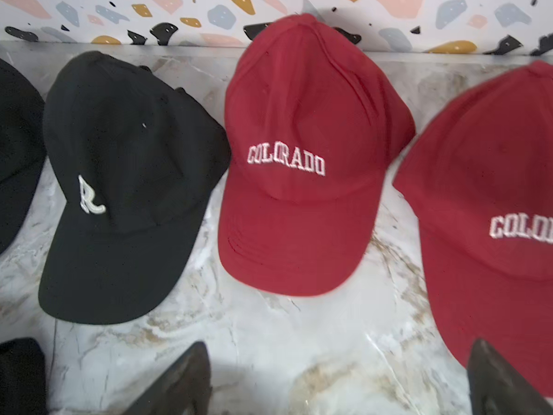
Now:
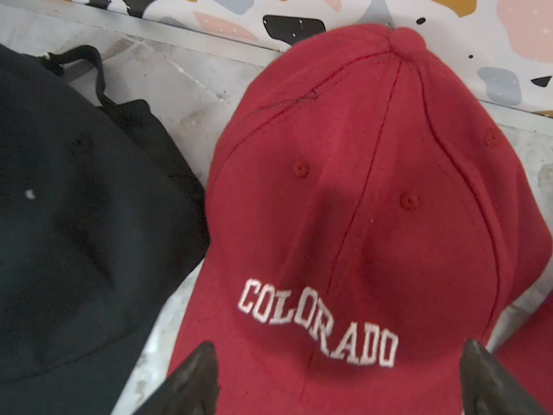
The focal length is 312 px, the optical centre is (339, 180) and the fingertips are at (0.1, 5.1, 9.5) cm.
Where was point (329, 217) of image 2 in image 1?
[280, 107]
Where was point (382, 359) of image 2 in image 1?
[318, 170]
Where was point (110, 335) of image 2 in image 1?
[186, 206]
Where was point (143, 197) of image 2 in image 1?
[194, 123]
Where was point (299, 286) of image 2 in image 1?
[273, 141]
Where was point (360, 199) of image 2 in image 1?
[294, 96]
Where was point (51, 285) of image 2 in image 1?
[157, 173]
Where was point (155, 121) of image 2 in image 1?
[191, 97]
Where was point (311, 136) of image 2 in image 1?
[267, 72]
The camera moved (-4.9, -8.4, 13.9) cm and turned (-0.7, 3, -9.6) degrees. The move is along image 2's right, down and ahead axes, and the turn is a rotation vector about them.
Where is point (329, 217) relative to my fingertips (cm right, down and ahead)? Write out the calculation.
Match in image 1: (280, 107)
Lens distortion: small, but non-square pixels can throw off triangulation
Depth ≈ 12.4 cm
Right of the camera = (x - centre x) × depth / focal length = (329 - 339) × 12.4 / 312 = -0.4 cm
Down from the camera = (y - centre y) × depth / focal length = (217 - 180) × 12.4 / 312 = 1.5 cm
Offset = (right, down, depth) - fingertips = (-0.4, 1.5, 12.4) - (0.1, 5.1, 9.5) = (-0.5, -3.6, 2.9) cm
Would the fingertips close on that exact spot? no
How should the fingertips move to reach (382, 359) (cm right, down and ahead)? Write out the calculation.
Match in image 1: (318, 170)
Lens distortion: small
Without the rotation = (318, 170) rotated by (0.7, -3, 9.6) degrees = (304, 161)
Shift in y = 161 - 359 = -198 px
Pixels from centre = 161 - 180 = -19 px
Depth = (focal length × move down - pixels from centre × move ahead) / shift = (312 × (-8.4) - (-19) × 13.9) / (-198) = (-2620.8 - (-264.1)) / (-198) = -2356.7 / (-198) = 11.9 cm
Right of the camera ≈ 1.6 cm
Down from the camera ≈ 6.4 cm
Offset = (right, down, depth) - fingertips = (1.6, 6.4, 11.9) - (0.1, 5.1, 9.5) = (1.5, 1.3, 2.4) cm
Would the fingertips close on that exact spot? no
